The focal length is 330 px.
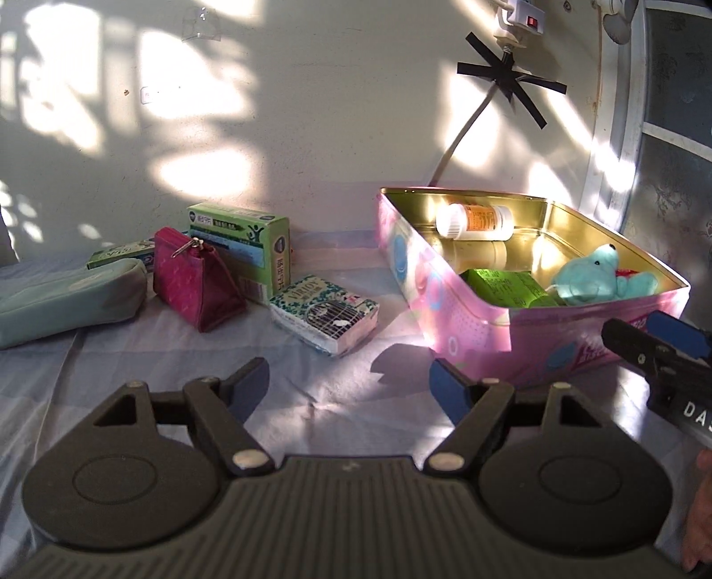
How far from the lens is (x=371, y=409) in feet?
0.665

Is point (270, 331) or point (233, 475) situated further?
point (270, 331)

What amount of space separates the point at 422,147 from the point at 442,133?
0.124 feet

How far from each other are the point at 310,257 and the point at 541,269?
363mm

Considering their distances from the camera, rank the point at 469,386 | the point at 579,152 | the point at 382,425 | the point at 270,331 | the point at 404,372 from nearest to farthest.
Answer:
1. the point at 469,386
2. the point at 382,425
3. the point at 404,372
4. the point at 270,331
5. the point at 579,152

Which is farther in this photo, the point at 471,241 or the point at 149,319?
the point at 471,241

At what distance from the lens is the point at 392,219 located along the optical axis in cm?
34.5

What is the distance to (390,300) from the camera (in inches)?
12.32

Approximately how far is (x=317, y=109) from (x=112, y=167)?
29.9 centimetres

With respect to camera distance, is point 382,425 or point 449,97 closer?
point 382,425

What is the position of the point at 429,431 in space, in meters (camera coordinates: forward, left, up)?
(0.187, -0.050, -0.089)

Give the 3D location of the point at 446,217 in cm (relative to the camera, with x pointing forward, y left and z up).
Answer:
(43.5, -13.5, 9.4)

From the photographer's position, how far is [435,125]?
1.412 feet

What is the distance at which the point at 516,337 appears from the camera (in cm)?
18.1

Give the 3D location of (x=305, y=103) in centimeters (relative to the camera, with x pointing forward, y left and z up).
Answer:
(38.2, 5.5, 23.7)

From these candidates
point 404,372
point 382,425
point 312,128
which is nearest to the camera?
point 382,425

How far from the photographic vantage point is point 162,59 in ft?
0.990

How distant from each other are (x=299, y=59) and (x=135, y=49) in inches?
8.92

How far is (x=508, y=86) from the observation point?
0.406 m

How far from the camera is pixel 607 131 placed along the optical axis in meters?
0.442

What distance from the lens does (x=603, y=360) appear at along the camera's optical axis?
0.711 feet

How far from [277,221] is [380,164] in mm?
241

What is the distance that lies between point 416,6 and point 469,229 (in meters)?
0.330
